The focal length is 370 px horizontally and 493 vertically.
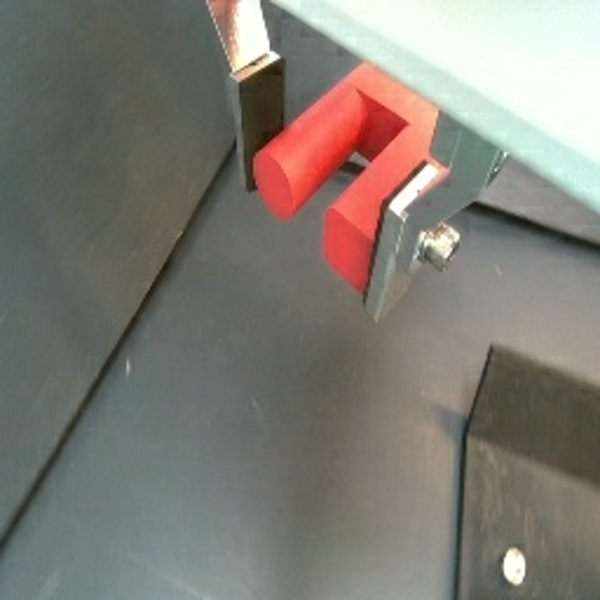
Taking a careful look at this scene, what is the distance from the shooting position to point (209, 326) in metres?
0.238

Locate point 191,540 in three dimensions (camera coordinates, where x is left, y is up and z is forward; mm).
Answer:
(51, -89, 181)

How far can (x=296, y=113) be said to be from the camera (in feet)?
1.015

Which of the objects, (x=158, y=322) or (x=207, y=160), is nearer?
(x=158, y=322)

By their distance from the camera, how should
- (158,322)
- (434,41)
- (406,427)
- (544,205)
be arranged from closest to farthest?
(434,41), (406,427), (158,322), (544,205)

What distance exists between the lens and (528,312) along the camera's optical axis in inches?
9.88

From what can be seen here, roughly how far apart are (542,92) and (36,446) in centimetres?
22.7

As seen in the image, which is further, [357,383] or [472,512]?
[357,383]

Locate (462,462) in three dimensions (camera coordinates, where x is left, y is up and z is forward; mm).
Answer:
(-93, -66, 200)

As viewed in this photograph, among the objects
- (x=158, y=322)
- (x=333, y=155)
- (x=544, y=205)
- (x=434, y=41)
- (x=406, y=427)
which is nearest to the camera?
(x=434, y=41)

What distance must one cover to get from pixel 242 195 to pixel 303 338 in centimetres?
11.1

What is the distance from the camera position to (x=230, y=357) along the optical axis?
0.228 meters

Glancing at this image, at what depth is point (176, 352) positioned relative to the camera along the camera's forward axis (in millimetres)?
228

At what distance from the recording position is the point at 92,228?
0.713 feet

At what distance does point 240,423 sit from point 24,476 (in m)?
0.108

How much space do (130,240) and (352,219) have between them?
0.157 m

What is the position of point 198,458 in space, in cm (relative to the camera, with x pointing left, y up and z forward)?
(5.2, -6.4, 19.9)

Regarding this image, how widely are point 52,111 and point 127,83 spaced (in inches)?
2.08

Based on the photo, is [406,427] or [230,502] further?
[406,427]

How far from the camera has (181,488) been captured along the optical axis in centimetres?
19.2

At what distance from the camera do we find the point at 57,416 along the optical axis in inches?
7.60

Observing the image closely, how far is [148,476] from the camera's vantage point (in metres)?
0.194

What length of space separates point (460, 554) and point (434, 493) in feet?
0.081
